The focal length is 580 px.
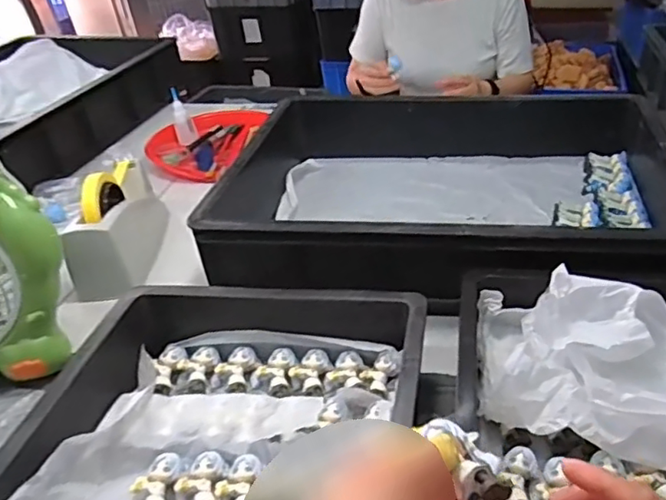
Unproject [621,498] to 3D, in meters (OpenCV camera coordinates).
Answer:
(0.144, 0.125, 0.273)

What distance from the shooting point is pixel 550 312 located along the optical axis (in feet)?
1.666

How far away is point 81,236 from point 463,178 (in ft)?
1.741

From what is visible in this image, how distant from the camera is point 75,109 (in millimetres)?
1052

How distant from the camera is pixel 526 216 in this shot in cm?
76.0

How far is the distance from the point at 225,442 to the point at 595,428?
1.037ft

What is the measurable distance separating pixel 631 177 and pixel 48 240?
717mm

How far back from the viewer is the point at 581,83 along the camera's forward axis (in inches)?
69.16

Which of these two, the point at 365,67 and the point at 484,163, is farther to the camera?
the point at 365,67

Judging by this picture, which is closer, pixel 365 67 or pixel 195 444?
pixel 195 444

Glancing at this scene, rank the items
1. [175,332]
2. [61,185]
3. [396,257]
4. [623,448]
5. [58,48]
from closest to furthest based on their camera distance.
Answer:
[623,448] → [175,332] → [396,257] → [61,185] → [58,48]

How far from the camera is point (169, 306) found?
2.014ft

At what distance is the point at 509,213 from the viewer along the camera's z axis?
782 mm

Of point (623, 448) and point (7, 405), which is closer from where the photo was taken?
point (623, 448)

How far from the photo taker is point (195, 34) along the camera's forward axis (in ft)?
8.442

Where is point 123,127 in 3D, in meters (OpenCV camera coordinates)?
(-0.389, -0.232, 1.159)

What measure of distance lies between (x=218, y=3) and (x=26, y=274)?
6.440 feet

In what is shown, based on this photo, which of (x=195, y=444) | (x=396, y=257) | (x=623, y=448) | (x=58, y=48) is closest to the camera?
(x=623, y=448)

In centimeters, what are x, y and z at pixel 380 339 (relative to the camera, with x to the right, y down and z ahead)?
(5.0, 9.2, 59.0)

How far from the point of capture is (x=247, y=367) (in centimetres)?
60.8

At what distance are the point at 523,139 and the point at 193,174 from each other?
55.1 cm

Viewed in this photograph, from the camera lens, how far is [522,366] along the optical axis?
1.582 ft

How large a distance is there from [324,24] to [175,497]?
196.9 centimetres
